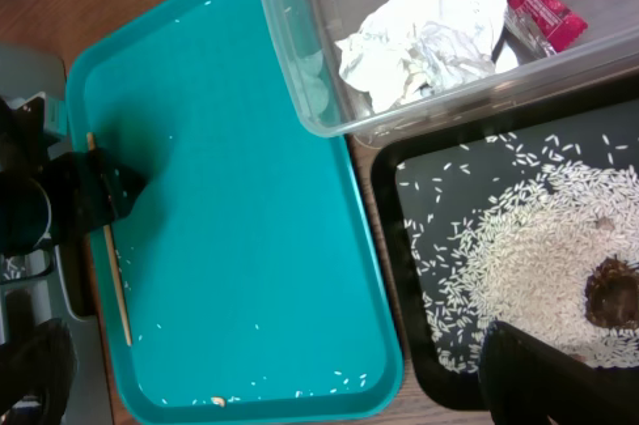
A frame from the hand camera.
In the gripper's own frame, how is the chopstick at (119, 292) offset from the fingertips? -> left by 170 millimeters; down by 221 millimeters; forward by 296 millimeters
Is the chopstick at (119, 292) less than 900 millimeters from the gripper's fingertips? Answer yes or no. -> yes
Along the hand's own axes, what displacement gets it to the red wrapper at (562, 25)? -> right by 166 millimeters; up by 55 millimeters; forward by 192 millimeters
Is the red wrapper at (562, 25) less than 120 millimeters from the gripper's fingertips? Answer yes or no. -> no
